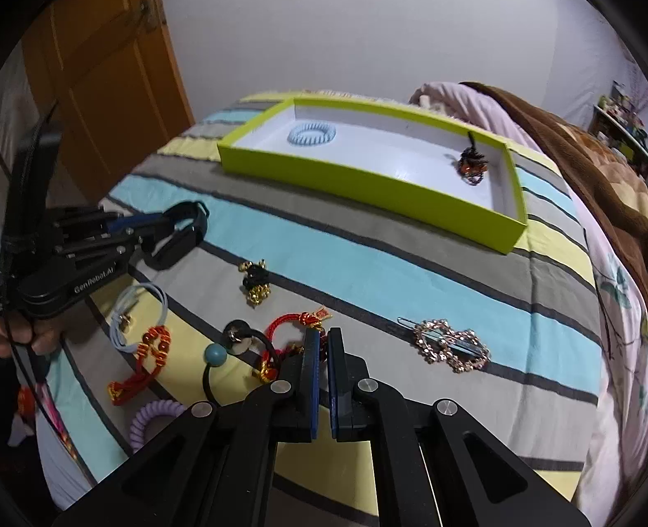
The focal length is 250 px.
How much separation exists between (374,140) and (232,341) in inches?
9.85

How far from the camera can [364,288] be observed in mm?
154

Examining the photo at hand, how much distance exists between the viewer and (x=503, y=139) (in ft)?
0.909

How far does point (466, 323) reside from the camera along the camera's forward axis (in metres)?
0.134

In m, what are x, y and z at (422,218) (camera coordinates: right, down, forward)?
(0.074, -0.034, 0.178)

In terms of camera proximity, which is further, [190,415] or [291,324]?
[291,324]

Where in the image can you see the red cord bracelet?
[280,329]

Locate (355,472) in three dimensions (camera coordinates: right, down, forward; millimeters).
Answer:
(16, 102, 92)

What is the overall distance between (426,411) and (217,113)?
50.2cm

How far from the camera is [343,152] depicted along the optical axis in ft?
0.807

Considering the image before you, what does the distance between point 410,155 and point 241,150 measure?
17.1 cm

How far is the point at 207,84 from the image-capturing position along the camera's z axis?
37.89 inches

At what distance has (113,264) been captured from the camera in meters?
0.125

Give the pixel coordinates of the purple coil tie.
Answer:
(148, 416)

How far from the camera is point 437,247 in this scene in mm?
168

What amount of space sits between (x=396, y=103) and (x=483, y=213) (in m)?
0.301

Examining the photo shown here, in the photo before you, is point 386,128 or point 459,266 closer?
point 459,266

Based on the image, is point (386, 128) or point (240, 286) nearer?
point (240, 286)

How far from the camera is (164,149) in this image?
1.021 ft
